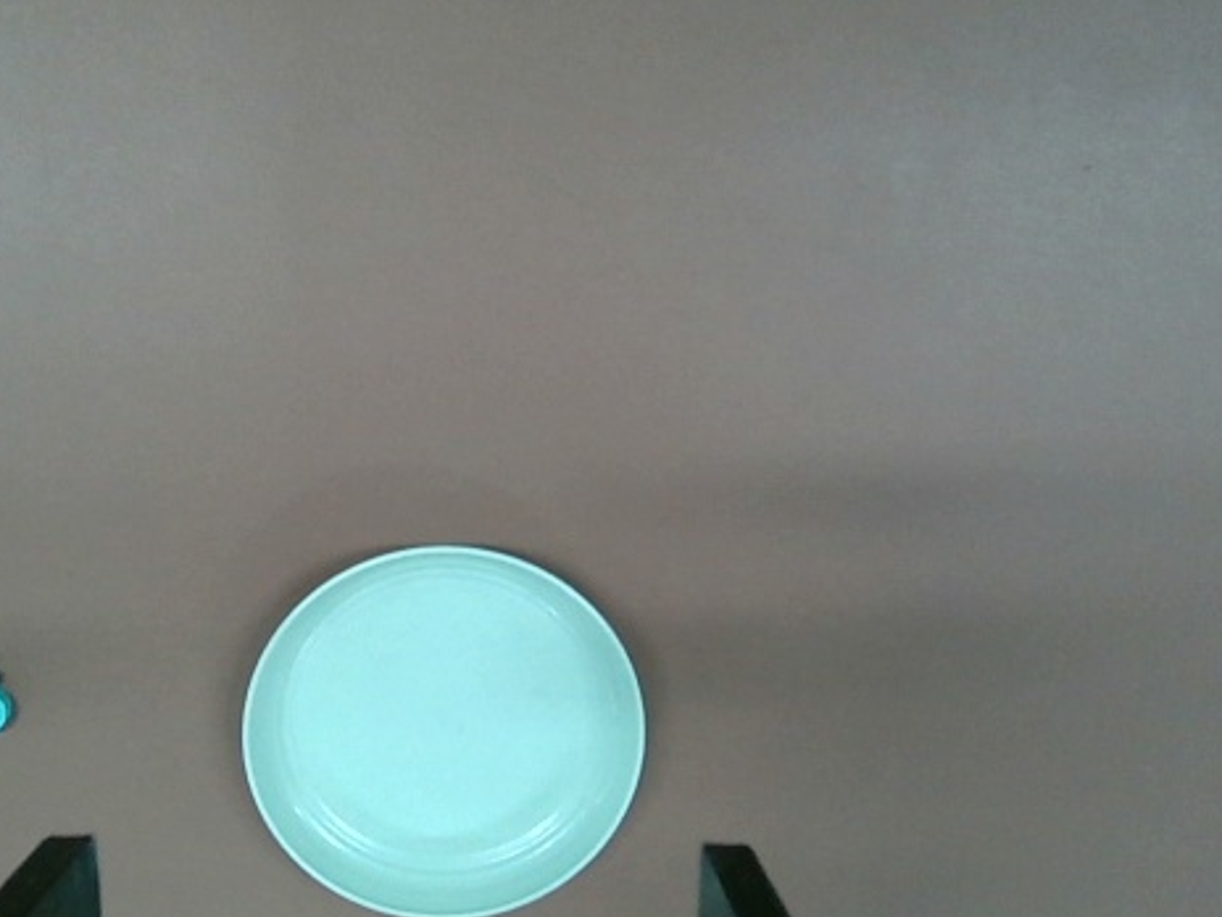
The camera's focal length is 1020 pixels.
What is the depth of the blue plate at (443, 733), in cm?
50.5
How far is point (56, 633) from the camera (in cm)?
51.1
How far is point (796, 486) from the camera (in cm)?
50.5
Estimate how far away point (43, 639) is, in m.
0.512
